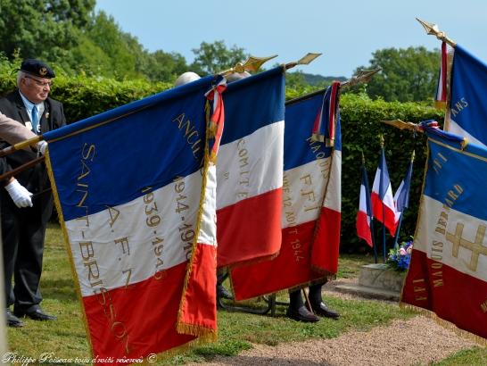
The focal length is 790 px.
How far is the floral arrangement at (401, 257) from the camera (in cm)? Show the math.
Edges: (402, 241), (402, 271)
Physical span ~ 32.5 cm
Apparent span = 271 - 241 = 30 px
Distance = focal length * physical span / apparent span = 790 * 32.5 / 30 = 855.8 cm
